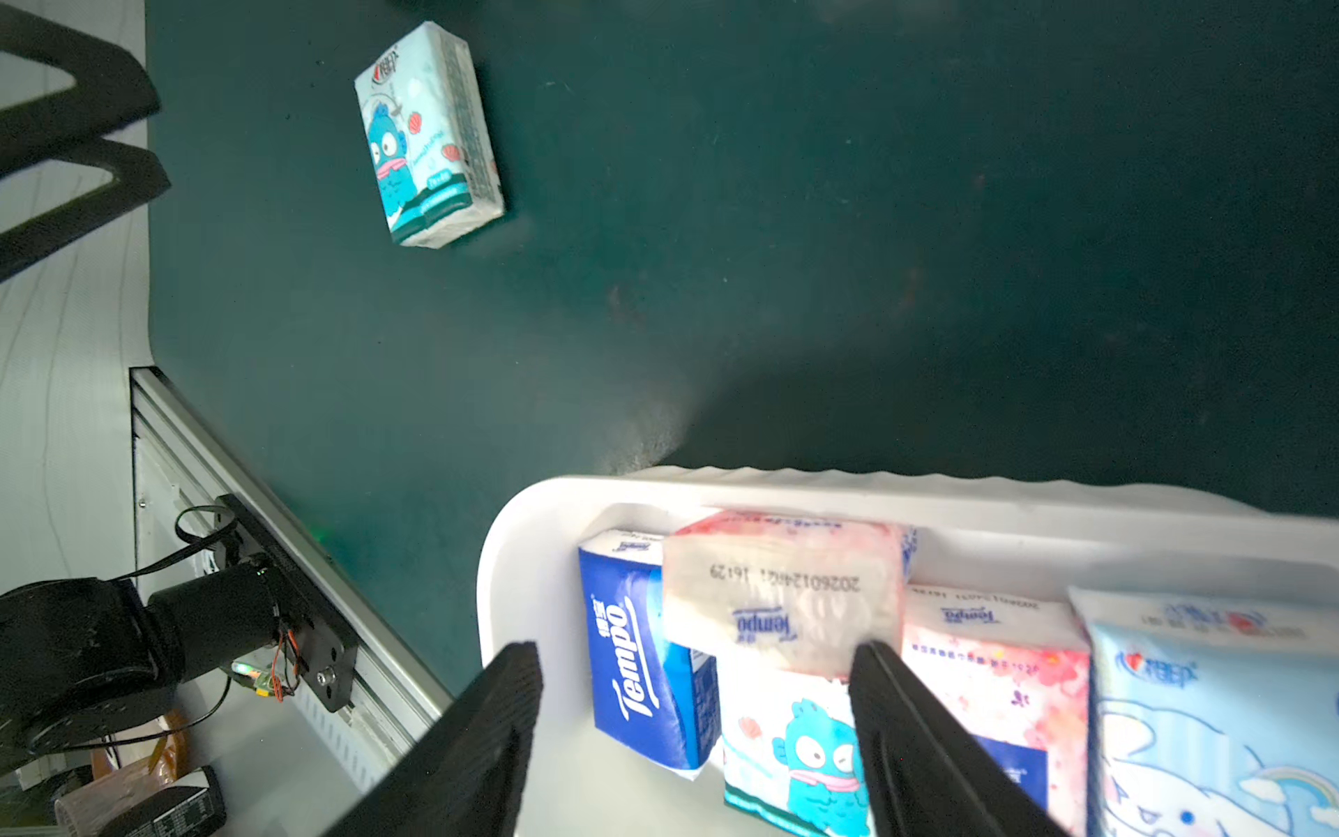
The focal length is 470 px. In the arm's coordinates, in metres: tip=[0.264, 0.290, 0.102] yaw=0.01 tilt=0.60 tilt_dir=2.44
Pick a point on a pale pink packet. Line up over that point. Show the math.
Pale pink packet: at (783, 588)
Where the gripper would land: (733, 637)
Error right in the image ≈ 0.011 m
Error up in the image ≈ 0.014 m
Image right, in the arm's axes = (cos(yaw), sin(yaw)) = (cos(0.01), sin(0.01)) = (1.000, 0.010)
Image up, in the arm's axes = (-sin(yaw), cos(yaw)) = (-0.010, 1.000)
Move = error right × image right + error up × image up = 0.011 × (1.000, 0.010) + 0.014 × (-0.010, 1.000) = (0.011, 0.014) m
Goal = tip + move = (0.264, 0.290) + (0.011, 0.014) = (0.275, 0.304) m
Distance to move = √(0.011² + 0.014²) = 0.018 m
Lined up already (within 0.02 m)? 0.018 < 0.02, so yes
